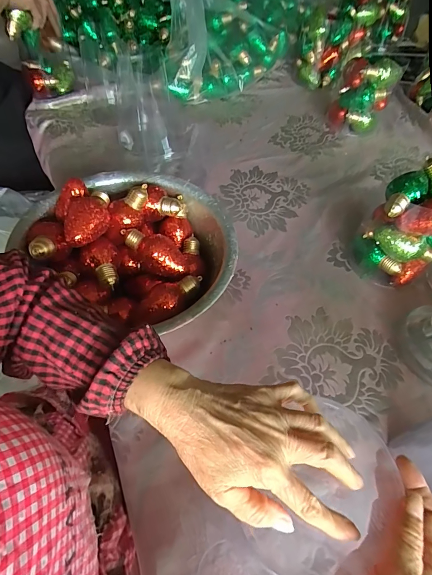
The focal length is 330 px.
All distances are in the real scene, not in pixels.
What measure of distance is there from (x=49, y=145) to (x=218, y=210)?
0.46 m

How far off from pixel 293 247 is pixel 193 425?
0.42m

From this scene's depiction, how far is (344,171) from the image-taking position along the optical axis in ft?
2.37

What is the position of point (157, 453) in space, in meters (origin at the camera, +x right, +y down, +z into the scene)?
(-0.068, 0.190, 0.378)

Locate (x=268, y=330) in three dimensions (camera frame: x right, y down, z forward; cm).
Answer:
(7.7, 6.3, 48.3)

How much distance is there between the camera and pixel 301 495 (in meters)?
0.22

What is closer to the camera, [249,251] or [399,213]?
[399,213]

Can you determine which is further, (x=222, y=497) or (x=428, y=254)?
(x=428, y=254)

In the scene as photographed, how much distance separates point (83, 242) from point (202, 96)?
2.052 feet

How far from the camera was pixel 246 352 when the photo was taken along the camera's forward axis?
0.46m

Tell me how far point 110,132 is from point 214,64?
1.196ft

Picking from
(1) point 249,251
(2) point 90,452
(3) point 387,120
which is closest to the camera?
(2) point 90,452

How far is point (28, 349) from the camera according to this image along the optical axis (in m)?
0.26

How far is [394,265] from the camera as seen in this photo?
20.20 inches

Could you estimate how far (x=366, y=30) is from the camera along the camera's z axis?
0.97 meters

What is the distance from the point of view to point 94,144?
2.341 ft

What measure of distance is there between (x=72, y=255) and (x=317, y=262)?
0.39 metres

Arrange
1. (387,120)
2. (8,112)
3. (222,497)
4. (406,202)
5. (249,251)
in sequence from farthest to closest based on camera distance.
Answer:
(387,120), (8,112), (249,251), (406,202), (222,497)

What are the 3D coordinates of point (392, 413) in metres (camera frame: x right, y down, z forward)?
(0.228, 0.162, 0.424)

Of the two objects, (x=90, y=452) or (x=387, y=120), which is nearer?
(x=90, y=452)

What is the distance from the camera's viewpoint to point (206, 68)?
0.87 m

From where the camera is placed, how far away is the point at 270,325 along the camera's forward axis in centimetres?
48.8

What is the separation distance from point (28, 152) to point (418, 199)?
77.8 cm
